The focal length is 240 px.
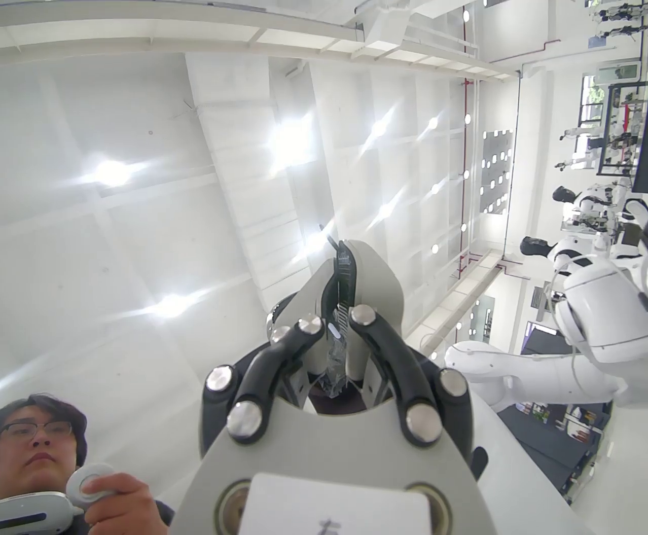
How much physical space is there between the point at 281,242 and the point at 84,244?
323.9 cm

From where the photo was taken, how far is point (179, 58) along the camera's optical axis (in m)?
3.664

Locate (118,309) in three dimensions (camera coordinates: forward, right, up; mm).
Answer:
(3949, -3418, -703)

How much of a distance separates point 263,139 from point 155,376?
15.984ft

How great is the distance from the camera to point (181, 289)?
4.475 metres

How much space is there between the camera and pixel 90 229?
139.66 inches

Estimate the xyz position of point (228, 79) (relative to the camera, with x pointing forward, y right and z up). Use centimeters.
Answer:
(383.0, -159.1, 315.9)

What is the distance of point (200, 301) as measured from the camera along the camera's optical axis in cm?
469.7

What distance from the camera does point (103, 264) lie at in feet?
12.230

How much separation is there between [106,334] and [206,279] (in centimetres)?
181.8

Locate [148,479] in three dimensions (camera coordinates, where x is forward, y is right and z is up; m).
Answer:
(4.662, -3.551, -4.305)

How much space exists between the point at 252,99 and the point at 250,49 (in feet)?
2.399

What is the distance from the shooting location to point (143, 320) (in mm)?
4200

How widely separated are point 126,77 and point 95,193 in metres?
1.849

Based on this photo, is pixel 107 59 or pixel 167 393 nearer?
pixel 107 59

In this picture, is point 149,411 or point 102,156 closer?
point 102,156

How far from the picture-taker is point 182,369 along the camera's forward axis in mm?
4715

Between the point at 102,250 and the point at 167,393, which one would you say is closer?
the point at 102,250

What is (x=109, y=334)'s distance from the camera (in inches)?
154.84

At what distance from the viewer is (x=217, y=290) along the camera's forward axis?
483.7cm

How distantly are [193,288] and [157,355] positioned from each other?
1370 mm
